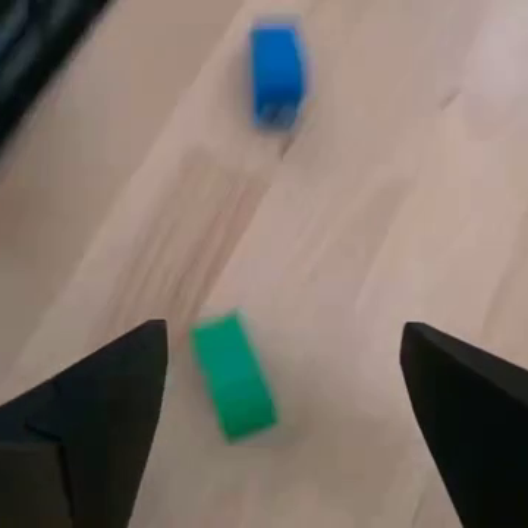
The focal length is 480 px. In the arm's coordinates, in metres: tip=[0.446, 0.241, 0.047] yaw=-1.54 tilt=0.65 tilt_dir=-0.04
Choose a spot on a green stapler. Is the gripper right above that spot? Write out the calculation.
Green stapler: pixel (235, 377)
Spot straight below the gripper: (266, 364)
Error right in the picture ~ -0.011 m
Error up in the picture ~ -0.006 m
Picture right, in the arm's axes = (cos(yaw), sin(yaw)) = (cos(-1.54), sin(-1.54)) = (0.031, -1.000)
Picture up, in the arm's axes = (-sin(yaw), cos(yaw)) = (1.000, 0.031)
Move = error right * picture right + error up * picture up = -0.011 * (0.031, -1.000) + (-0.006) * (1.000, 0.031) = (-0.006, 0.011) m
Target = tip + move = (0.446, 0.241) + (-0.006, 0.011) = (0.440, 0.252) m
Length of the move = sqrt((-0.006)**2 + 0.011**2) = 0.013 m
Lined up (within 0.02 m)? 0.013 < 0.02, so yes
